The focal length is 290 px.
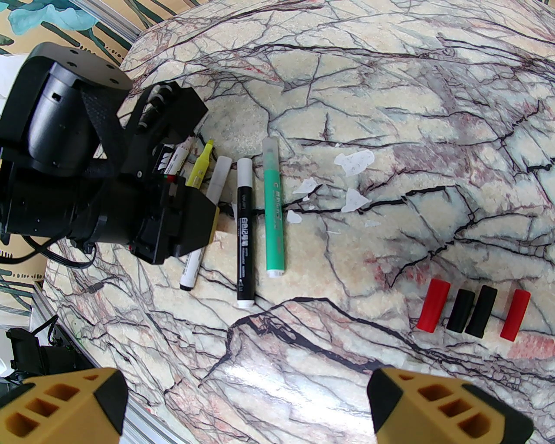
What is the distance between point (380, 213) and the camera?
0.218 meters

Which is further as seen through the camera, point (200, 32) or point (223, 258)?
point (200, 32)

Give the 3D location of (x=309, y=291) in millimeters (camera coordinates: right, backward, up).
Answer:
(48, -234, -55)

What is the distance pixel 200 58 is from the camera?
402mm

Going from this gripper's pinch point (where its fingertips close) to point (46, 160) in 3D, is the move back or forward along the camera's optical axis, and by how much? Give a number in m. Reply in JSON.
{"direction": "forward", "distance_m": 0.033}

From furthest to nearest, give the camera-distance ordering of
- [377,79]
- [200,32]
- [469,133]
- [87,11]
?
[87,11] > [200,32] > [377,79] > [469,133]

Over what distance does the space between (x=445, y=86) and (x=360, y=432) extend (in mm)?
318

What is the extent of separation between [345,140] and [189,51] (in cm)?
34.2

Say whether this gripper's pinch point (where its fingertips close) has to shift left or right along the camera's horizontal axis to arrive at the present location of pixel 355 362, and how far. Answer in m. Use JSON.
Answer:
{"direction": "right", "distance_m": 0.080}

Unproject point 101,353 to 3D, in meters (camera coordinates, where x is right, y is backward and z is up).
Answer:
(-0.221, -0.358, -0.190)

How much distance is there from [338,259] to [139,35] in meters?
0.740

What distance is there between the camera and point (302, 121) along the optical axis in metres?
0.277

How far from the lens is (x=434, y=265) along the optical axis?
0.186 metres

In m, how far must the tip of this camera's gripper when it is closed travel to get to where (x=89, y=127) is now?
0.137

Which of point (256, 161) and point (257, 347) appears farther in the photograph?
point (256, 161)

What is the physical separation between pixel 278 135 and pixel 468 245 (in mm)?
208

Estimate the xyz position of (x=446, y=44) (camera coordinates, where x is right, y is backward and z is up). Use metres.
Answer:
(0.212, -0.207, 0.195)

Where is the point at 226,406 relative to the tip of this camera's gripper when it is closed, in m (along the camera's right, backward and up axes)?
(-0.026, -0.153, -0.128)

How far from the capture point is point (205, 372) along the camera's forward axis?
0.264 m

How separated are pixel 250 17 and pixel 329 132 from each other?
10.91 inches

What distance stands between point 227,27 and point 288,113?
24.5 cm

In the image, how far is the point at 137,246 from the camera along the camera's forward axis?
0.211 metres

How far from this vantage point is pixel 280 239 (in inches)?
9.84

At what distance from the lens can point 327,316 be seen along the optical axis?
0.724ft

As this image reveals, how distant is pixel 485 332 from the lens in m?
0.149

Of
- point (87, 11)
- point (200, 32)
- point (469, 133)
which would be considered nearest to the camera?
point (469, 133)

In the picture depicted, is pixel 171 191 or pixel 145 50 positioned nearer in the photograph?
pixel 171 191
